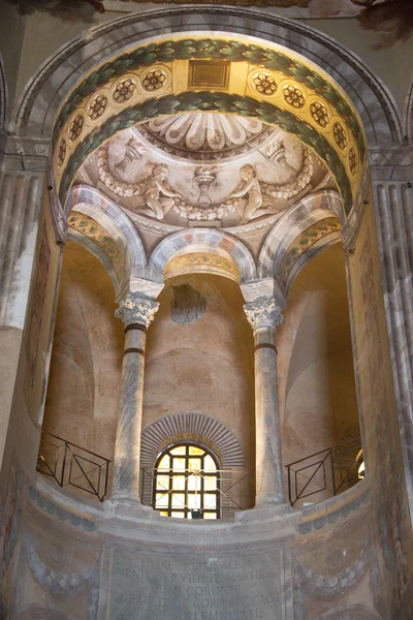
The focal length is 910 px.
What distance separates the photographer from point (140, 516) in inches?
494

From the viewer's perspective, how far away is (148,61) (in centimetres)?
1258

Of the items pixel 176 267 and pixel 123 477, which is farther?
pixel 176 267

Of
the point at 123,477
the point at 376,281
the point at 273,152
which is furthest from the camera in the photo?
the point at 273,152

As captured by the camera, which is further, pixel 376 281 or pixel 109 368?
pixel 109 368

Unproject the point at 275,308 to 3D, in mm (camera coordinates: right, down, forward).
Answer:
(1099, -25, 14562)

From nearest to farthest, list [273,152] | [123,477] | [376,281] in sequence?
[376,281]
[123,477]
[273,152]

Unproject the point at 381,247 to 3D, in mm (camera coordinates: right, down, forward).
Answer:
(2064, -737, 10727)

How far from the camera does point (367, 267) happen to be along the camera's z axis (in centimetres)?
1159

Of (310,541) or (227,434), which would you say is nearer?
(310,541)

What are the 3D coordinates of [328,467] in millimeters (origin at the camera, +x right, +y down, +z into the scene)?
(2119, 2726, 15750)

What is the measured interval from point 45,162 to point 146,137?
469cm

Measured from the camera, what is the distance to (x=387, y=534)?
33.2 ft

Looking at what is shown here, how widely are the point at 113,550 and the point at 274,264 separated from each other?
18.0ft

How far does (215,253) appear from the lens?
51.5 ft

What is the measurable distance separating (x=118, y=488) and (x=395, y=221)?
17.6ft

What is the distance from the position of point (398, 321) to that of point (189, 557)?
180 inches

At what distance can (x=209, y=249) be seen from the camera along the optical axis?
15617 millimetres

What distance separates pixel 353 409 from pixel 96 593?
6707mm

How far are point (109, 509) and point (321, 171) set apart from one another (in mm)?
6433

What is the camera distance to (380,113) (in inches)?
461

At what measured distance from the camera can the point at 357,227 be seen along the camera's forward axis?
1215 centimetres

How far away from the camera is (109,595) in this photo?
37.9 feet
